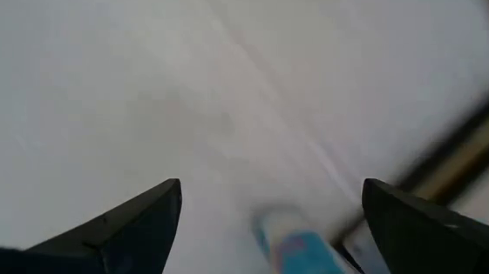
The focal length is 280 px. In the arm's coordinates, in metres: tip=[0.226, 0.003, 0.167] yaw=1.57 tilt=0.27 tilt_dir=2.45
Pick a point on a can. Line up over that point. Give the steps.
Can: at (306, 260)
Going straight down, the gripper lands at: (228, 137)
Error right in the image ≈ 0.050 m
Error up in the image ≈ -0.086 m
Image right, in the arm's axes = (cos(yaw), sin(yaw)) = (cos(1.57), sin(1.57)) = (0.001, 1.000)
Image up, in the arm's axes = (-sin(yaw), cos(yaw)) = (-1.000, 0.001)
Move = error right * image right + error up * image up = 0.050 * (0.001, 1.000) + (-0.086) * (-1.000, 0.001) = (0.086, 0.050) m
New position = tip + move = (0.226, 0.003) + (0.086, 0.050) = (0.312, 0.053) m
Distance to move = sqrt(0.086^2 + 0.050^2) = 0.099 m
Lined up to begin with (within 0.02 m)? 0.099 >= 0.02, so no
